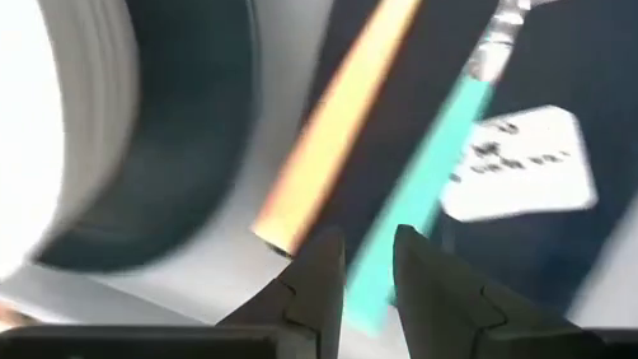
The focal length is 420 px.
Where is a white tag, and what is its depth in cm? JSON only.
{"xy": [517, 166], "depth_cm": 14.9}
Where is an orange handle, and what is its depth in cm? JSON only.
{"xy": [333, 130], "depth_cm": 15.9}
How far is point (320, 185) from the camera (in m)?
0.166
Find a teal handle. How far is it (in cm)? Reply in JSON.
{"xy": [428, 181], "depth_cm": 15.5}
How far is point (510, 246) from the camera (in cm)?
15.8
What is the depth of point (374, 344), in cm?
19.9
